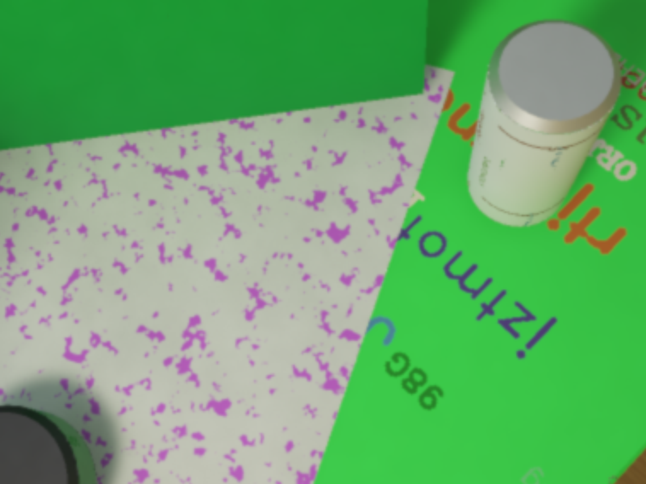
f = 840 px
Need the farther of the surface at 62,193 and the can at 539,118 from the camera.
The surface at 62,193.
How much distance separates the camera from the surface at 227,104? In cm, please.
Roughly 48.2 centimetres.
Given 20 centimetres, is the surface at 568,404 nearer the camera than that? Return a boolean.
False
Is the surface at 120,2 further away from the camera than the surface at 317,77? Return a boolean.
False
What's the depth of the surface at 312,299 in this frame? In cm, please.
Roughly 46.6 centimetres.
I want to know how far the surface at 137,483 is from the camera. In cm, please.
Roughly 44.7 centimetres.
